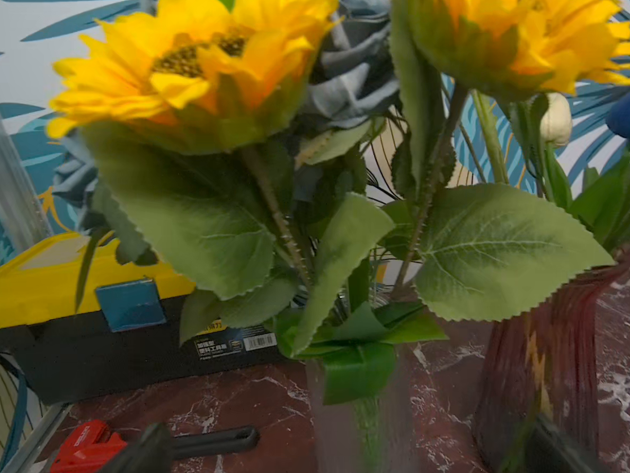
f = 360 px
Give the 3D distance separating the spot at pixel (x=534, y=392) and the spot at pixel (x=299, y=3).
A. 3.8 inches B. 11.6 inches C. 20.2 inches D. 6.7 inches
B
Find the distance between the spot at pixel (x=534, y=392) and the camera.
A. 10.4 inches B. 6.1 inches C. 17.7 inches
A
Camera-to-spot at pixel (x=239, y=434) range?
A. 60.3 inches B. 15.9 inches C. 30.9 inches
B
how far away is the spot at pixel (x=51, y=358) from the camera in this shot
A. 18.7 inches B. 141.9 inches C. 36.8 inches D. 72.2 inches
A
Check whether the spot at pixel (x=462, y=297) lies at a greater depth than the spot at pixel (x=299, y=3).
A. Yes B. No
A
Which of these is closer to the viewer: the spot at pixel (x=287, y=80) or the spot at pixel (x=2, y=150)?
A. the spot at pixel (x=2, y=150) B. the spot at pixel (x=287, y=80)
B
